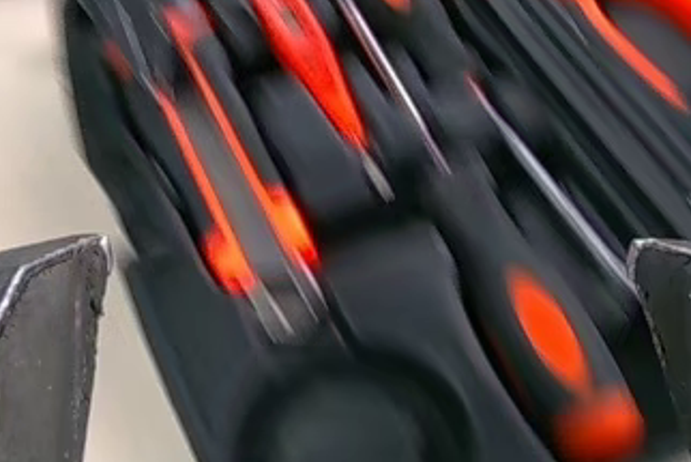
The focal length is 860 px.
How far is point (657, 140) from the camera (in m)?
0.247
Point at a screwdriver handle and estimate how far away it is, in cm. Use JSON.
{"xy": [552, 355], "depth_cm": 20.9}
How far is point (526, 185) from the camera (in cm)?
25.5
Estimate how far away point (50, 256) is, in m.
0.084
